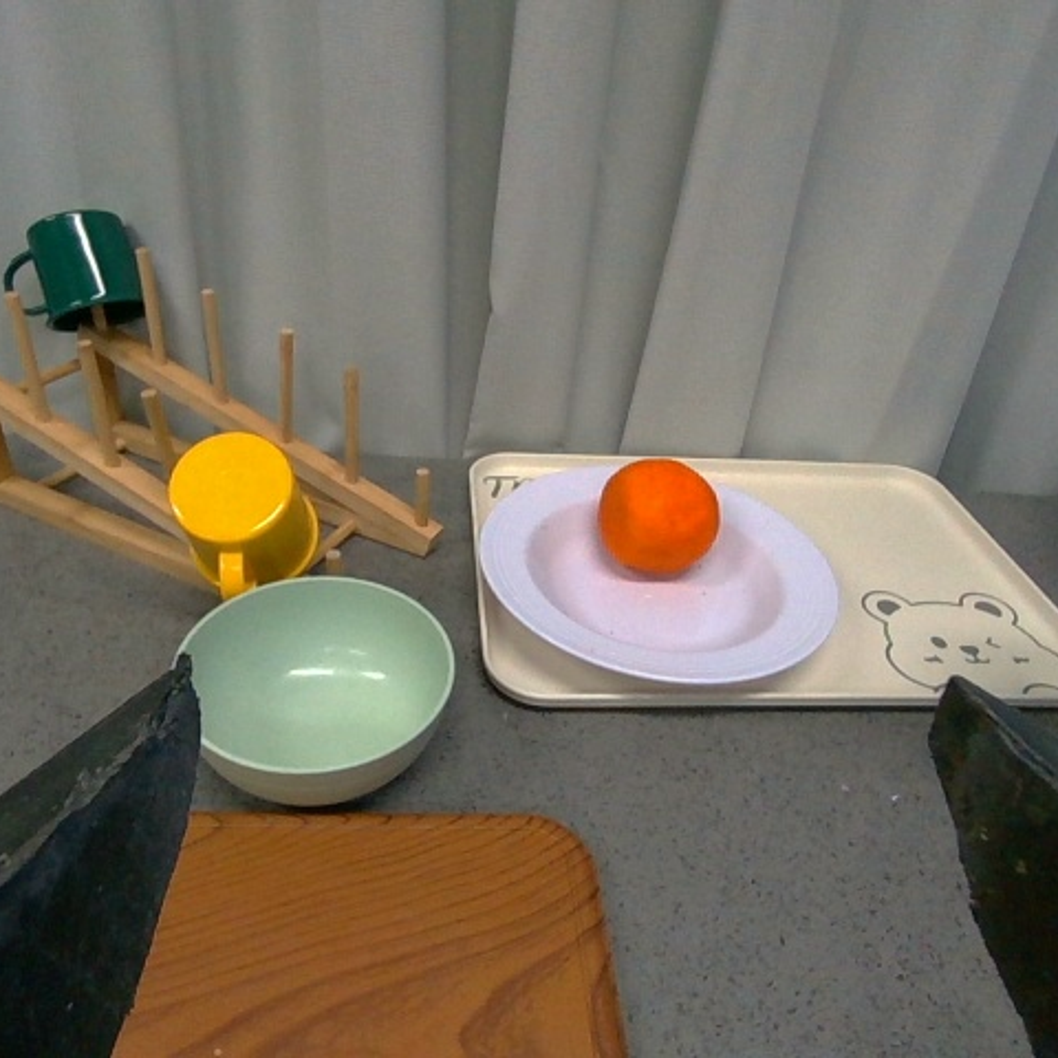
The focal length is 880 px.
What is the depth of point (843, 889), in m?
0.409
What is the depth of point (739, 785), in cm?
46.1
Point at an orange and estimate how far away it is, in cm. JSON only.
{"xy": [657, 516], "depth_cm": 56.0}
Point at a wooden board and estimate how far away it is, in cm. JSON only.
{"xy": [318, 935], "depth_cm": 36.3}
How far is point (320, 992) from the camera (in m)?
0.344
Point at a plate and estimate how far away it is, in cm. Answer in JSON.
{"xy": [750, 611], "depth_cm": 58.0}
